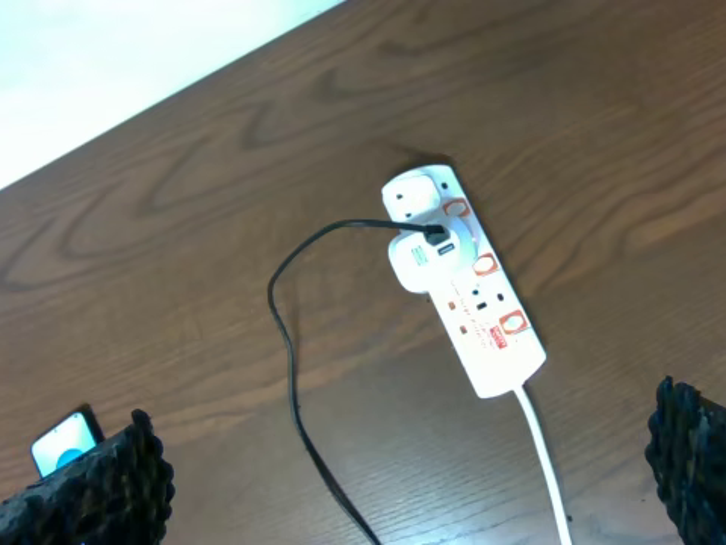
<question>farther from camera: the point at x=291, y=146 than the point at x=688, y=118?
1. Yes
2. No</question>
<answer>1</answer>
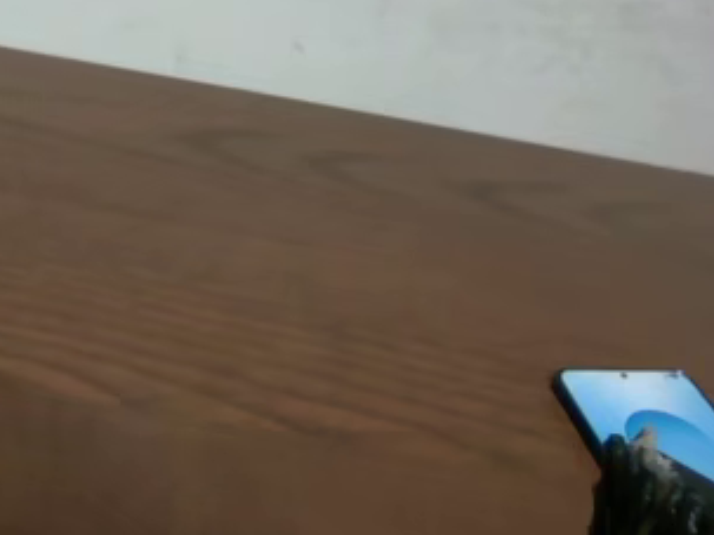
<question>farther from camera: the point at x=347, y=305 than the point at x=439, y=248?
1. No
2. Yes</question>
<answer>1</answer>
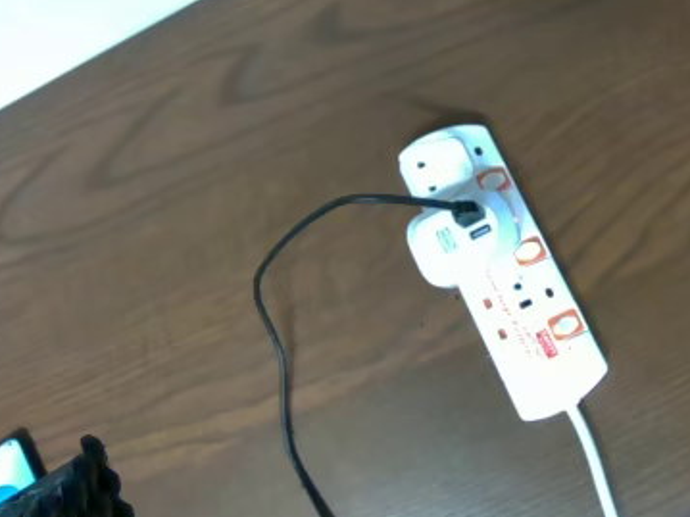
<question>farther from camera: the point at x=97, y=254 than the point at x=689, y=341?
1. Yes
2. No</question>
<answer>1</answer>
